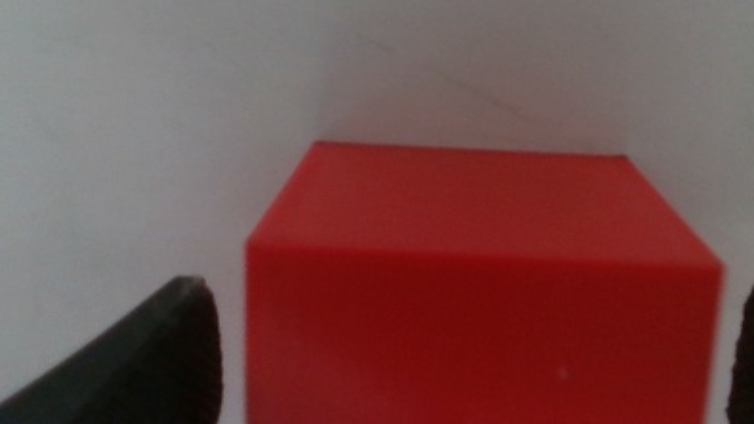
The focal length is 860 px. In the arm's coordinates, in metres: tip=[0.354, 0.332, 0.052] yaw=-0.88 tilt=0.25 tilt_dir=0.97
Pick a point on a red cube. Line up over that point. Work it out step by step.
Red cube: pixel (481, 295)
Where the gripper would land: (476, 342)
Gap right in the image ~ 0.000 m
Gap up in the image ~ 0.013 m
Image right, in the arm's axes = (cos(yaw), sin(yaw)) = (cos(-0.88), sin(-0.88)) = (0.637, -0.771)
Image up, in the arm's axes = (-sin(yaw), cos(yaw)) = (0.771, 0.637)
Move = gap right * image right + gap up * image up = 0.000 * (0.637, -0.771) + 0.013 * (0.771, 0.637) = (0.010, 0.008) m
Goal = tip + move = (0.354, 0.332) + (0.010, 0.008) = (0.364, 0.340) m
Distance to move = sqrt(0.010**2 + 0.008**2) = 0.013 m
Lined up to begin with (within 0.02 m)? 0.013 < 0.02, so yes
